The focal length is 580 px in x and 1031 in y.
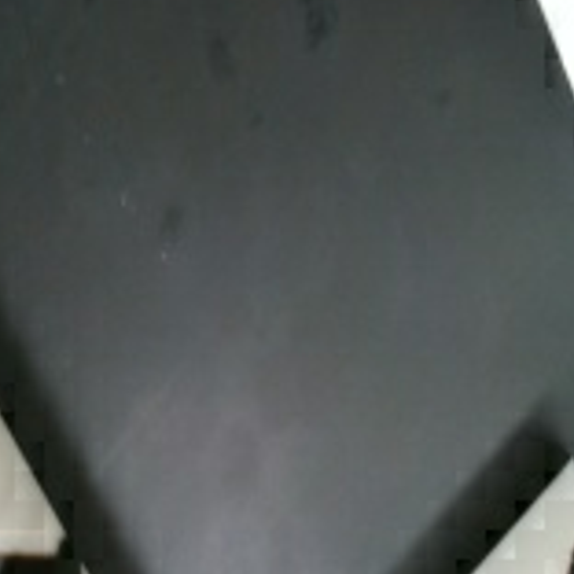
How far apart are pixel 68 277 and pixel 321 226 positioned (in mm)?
84

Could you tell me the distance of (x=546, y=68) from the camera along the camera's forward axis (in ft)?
0.61

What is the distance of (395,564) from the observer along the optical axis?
213 mm

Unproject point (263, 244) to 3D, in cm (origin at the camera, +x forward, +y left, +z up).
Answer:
(19.2, 0.8, 0.8)

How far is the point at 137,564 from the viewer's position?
0.21 meters

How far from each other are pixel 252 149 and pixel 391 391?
68 millimetres

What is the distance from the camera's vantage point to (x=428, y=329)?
0.20m

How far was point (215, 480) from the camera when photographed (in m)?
0.20

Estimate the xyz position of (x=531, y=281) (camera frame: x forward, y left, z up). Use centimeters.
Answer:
(19.8, -8.3, 0.1)

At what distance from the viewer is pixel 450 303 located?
198mm

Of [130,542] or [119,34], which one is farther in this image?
[130,542]

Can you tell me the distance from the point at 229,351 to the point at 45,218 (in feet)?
0.21

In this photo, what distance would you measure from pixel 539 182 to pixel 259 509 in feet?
0.37

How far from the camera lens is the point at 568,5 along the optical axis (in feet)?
0.60

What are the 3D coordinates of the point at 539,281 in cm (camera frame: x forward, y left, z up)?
(19.8, -8.6, 0.1)

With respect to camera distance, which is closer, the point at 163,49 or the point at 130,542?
the point at 163,49

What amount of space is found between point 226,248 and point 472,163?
0.270 feet

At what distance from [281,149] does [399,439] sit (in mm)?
72

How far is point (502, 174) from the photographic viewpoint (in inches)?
7.54

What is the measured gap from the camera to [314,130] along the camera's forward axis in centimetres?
18.6
